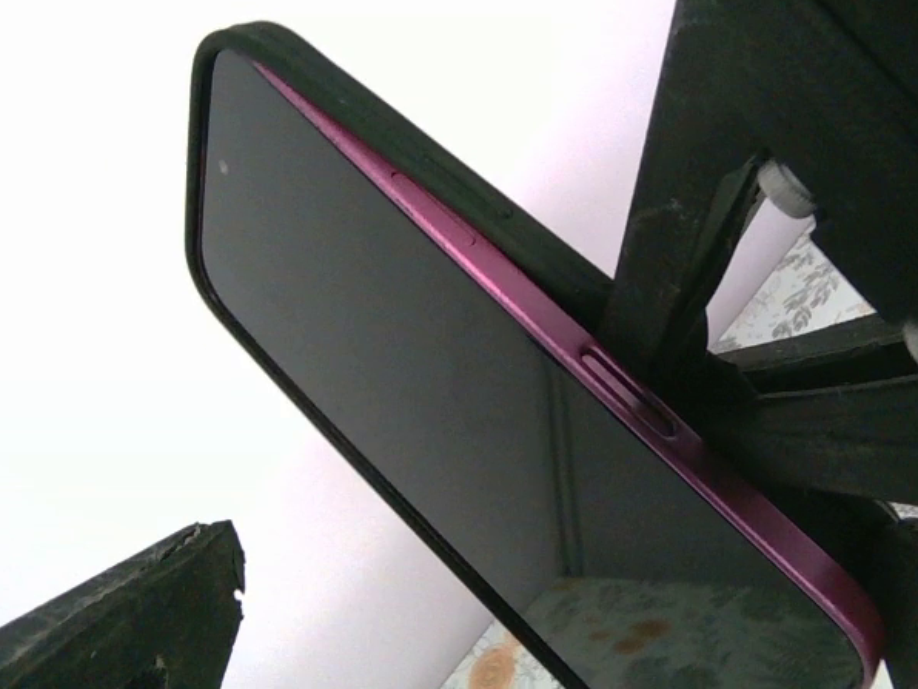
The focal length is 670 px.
Quick sanity check: is the phone @ <424, 379> closer than 0.09 meters to the end effector tips? -> Yes.
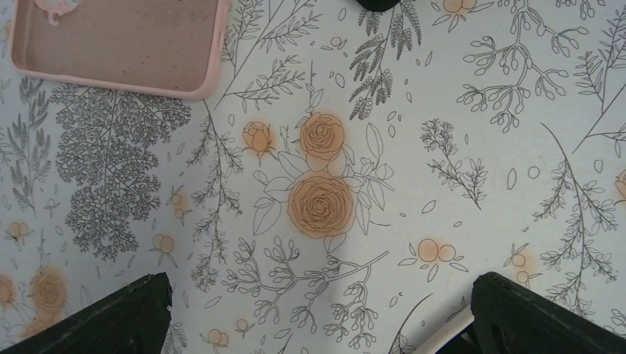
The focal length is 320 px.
Quick sanity check: is the pink phone case @ <119, 45> closer than 0.4 meters to the end effector tips? -> Yes.
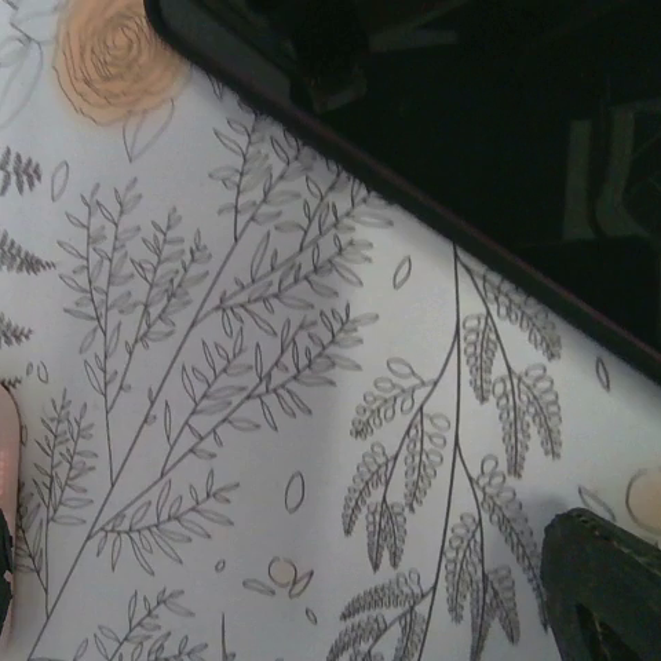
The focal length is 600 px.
Quick sanity check: is the pale floral cloth @ <227, 344> closer than 0.02 meters to the end effector tips? -> No.
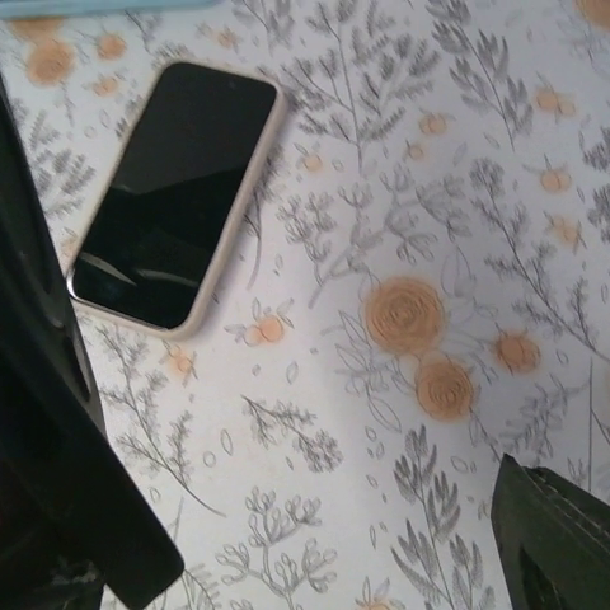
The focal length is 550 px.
Quick sanity check: is the beige case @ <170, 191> closer than 0.1 meters to the end effector tips? -> No.
